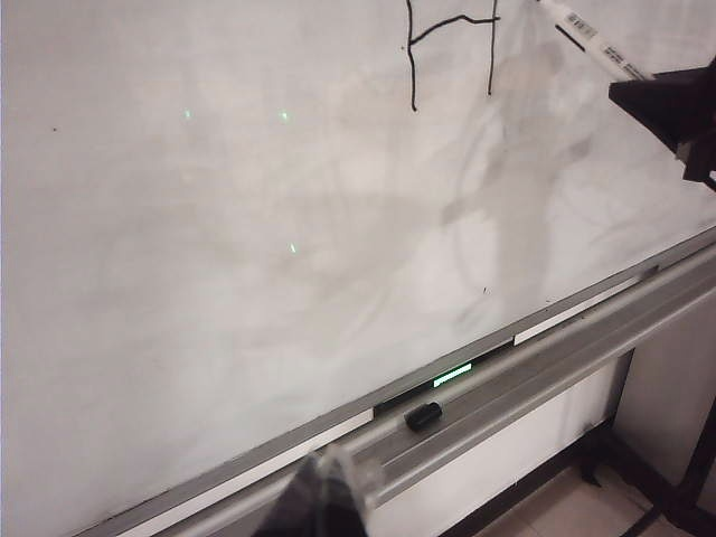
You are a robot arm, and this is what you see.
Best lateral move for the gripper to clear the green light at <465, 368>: left.
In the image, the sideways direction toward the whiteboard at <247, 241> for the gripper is left.
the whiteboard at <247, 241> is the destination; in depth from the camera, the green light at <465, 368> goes closer
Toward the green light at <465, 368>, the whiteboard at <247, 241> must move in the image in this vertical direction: down.
